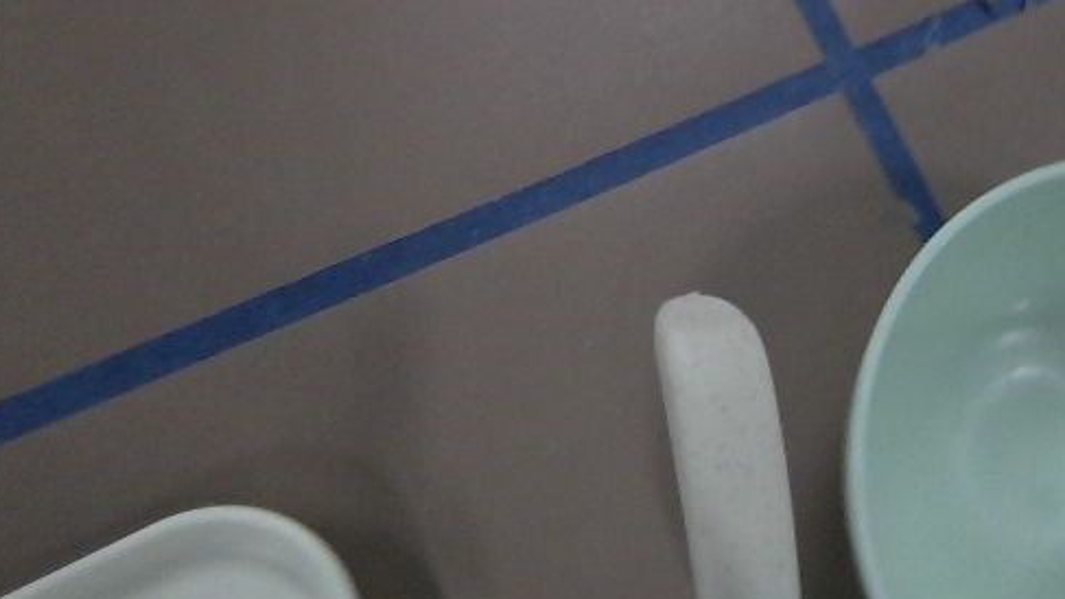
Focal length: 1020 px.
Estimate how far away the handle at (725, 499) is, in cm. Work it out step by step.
Actual span ≈ 1.4 cm
Opposite edges: (681, 506), (791, 489)
Span in pixels = √((791 − 681)² + (506 − 489)²) = 111 px
Depth = focal length × actual span ÷ span in pixels = 1020 × 1.4 ÷ 111 = 12.9 cm
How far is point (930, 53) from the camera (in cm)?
32.1
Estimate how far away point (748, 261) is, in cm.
29.0
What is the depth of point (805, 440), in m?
0.279
